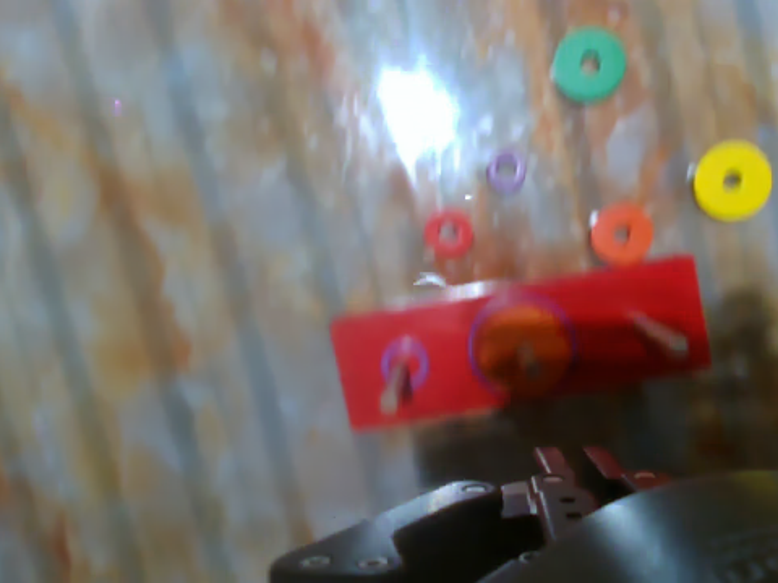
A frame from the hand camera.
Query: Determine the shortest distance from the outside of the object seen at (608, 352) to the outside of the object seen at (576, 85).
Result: Approximately 8 cm.
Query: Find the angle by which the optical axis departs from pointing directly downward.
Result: Approximately 9°.
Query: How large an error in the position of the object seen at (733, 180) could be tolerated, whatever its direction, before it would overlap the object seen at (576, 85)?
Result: Approximately 5 cm.
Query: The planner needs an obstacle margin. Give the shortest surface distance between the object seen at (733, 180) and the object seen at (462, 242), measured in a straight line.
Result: Approximately 11 cm.
